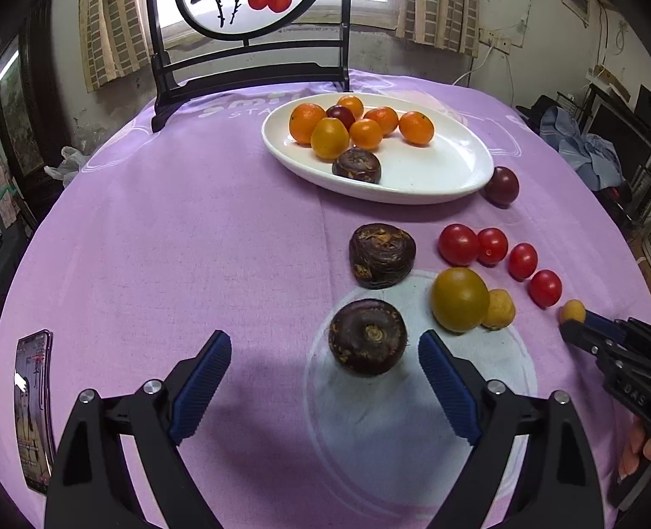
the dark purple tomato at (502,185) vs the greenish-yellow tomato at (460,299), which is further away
The dark purple tomato is further.
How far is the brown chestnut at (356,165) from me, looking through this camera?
That's 0.204 m.
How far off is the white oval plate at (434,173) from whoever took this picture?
It's roughly 0.242 m from the lens.
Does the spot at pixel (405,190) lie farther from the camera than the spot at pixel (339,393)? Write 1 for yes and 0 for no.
1
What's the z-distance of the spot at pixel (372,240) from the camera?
The spot at pixel (372,240) sits about 0.163 m away.
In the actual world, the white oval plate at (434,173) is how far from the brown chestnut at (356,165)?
Roughly 0.096 m in a straight line.
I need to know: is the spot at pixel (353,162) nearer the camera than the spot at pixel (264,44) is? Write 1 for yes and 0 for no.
1
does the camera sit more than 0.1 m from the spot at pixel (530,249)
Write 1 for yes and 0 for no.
1
